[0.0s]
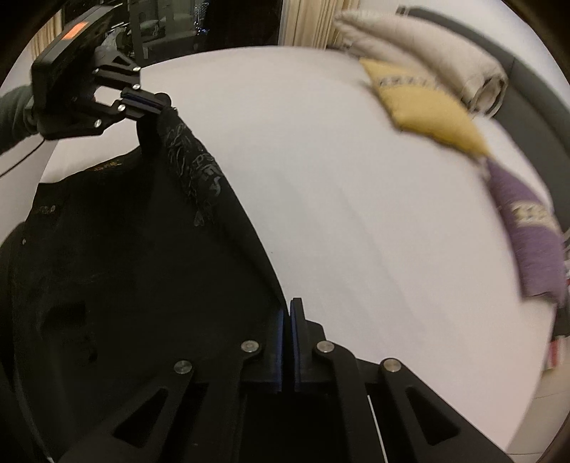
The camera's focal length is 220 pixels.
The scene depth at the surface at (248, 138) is 349 mm.
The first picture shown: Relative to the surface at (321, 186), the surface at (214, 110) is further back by 87 mm.
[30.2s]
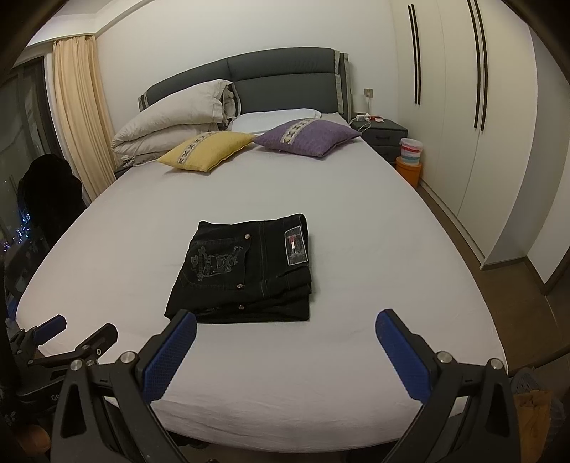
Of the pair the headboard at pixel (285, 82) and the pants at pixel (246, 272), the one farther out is the headboard.
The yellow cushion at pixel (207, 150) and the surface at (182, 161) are 145 mm apart.
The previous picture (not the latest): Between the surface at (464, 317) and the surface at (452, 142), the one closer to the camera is the surface at (464, 317).
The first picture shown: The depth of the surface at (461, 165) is 437 mm.
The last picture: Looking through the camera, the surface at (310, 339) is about 315 mm away.
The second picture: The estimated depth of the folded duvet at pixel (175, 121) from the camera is 1327 mm.
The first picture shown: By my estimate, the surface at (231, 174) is 302 mm from the camera.
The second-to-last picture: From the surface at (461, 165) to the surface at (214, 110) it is 659 mm.
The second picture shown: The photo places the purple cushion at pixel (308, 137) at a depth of 922 mm.
